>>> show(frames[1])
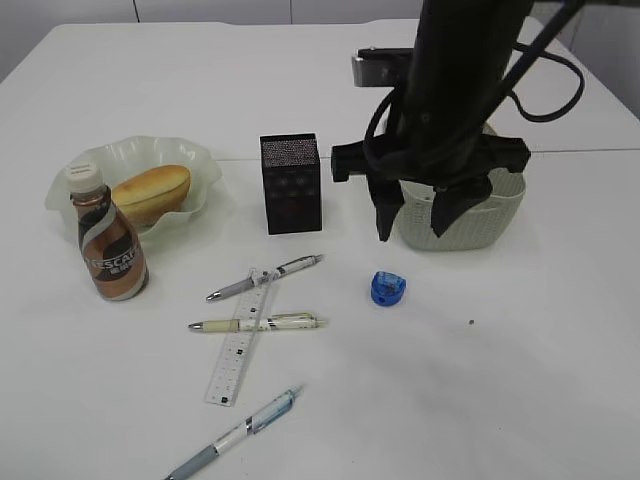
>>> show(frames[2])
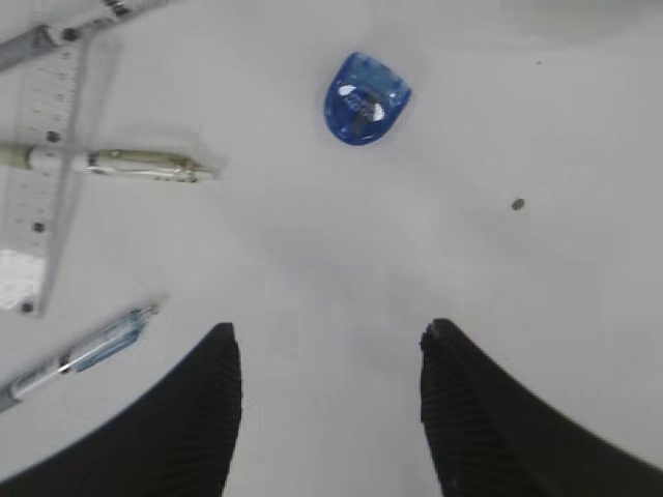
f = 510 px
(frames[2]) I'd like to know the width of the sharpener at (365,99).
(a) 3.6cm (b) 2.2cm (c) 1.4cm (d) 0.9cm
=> a
